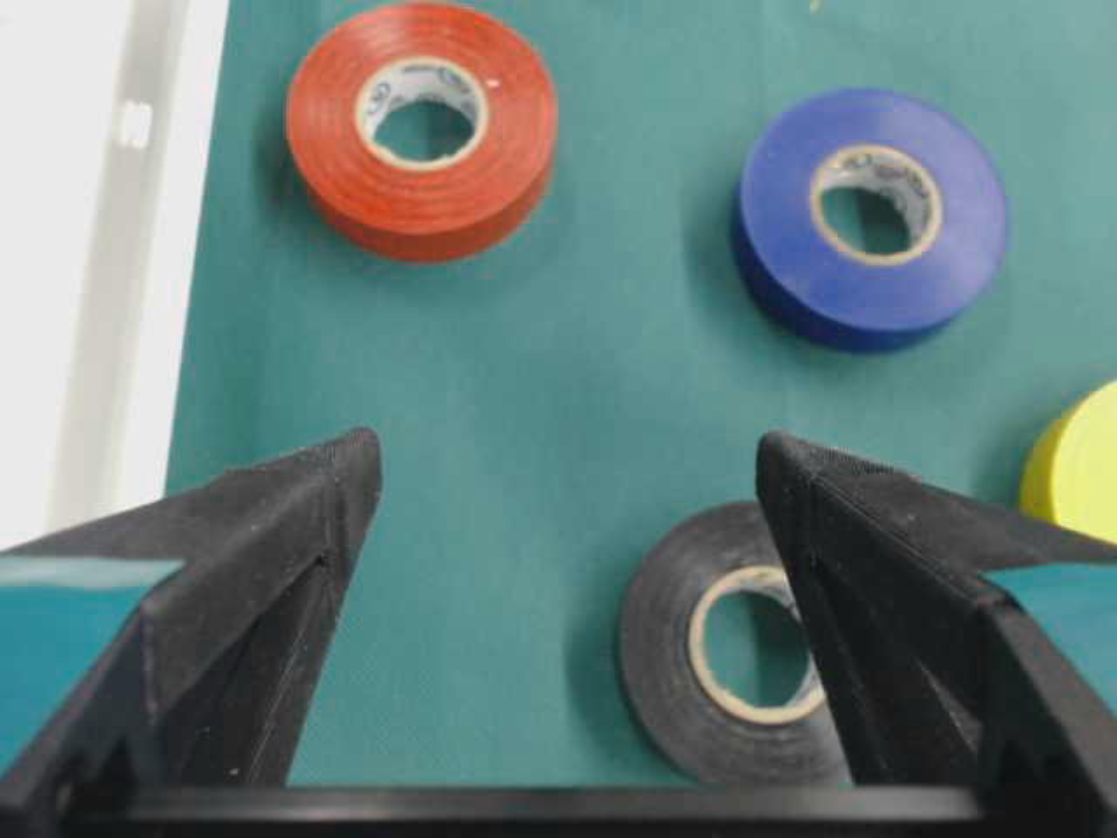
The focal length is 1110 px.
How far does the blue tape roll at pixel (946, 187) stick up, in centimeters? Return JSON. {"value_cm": 1.9}
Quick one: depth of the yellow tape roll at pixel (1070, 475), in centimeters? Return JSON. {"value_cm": 28.0}
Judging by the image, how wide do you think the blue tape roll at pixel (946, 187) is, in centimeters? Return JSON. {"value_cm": 7.5}
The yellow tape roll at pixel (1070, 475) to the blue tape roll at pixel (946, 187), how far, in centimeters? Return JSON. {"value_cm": 8.6}
